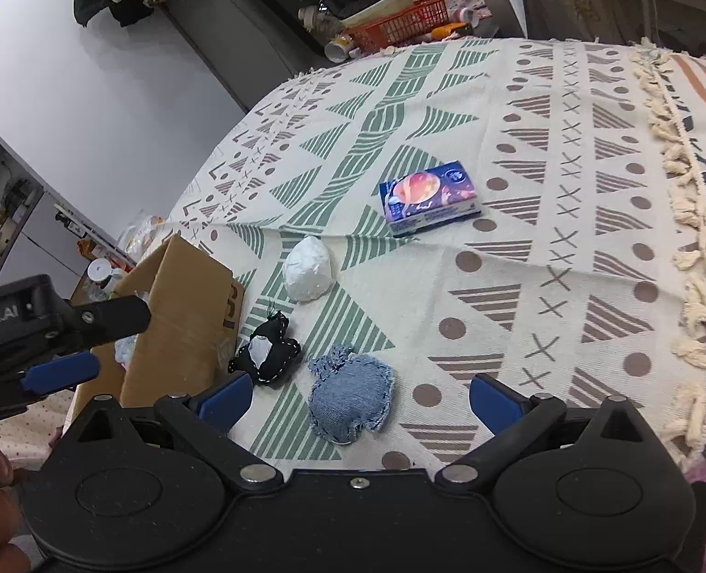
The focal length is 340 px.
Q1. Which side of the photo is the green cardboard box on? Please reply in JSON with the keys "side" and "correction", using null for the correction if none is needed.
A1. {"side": "left", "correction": "The cardboard box is brown, not green."}

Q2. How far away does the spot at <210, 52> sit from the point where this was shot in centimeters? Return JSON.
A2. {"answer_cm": 124.5}

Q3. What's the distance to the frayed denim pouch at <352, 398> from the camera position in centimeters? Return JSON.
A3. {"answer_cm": 20.2}

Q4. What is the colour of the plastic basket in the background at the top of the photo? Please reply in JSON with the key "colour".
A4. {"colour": "red"}

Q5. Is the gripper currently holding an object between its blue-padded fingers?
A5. No, the gripper is not holding anything.

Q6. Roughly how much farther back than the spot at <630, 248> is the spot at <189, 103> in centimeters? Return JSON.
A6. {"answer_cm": 114.6}

